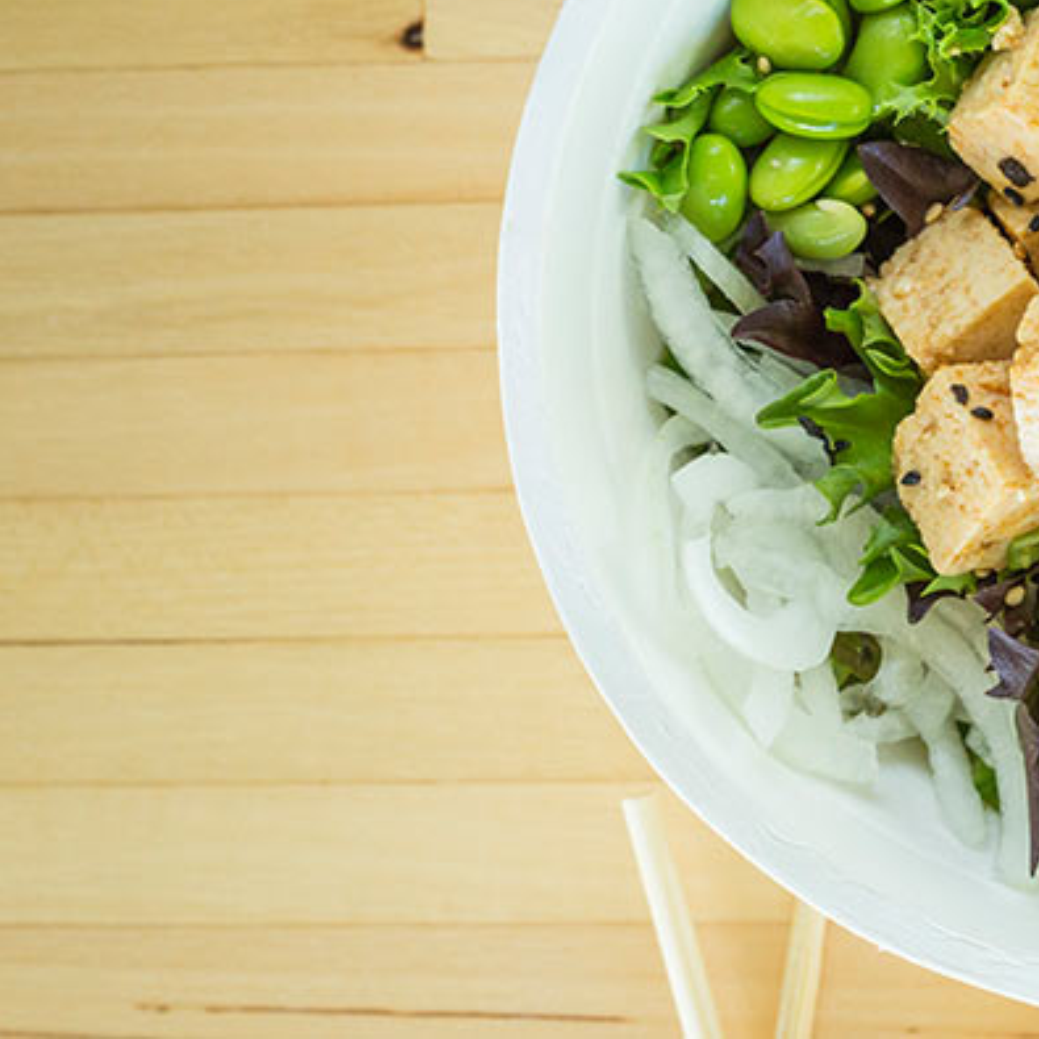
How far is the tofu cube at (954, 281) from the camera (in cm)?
58.7
